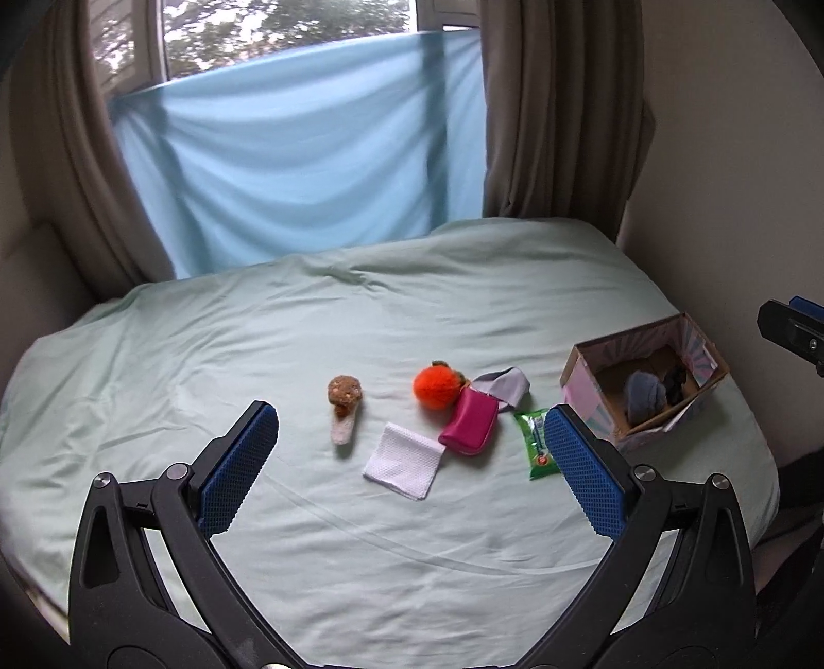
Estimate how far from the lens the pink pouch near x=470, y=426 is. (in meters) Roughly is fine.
0.44 meters
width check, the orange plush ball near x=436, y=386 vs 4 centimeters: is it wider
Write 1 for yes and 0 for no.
1
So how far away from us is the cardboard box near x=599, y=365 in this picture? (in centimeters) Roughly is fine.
50 centimeters
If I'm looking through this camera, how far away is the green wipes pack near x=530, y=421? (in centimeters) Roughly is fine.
46 centimeters
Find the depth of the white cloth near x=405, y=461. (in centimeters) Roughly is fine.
44 centimeters
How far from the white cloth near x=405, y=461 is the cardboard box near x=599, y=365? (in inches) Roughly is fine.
15 inches
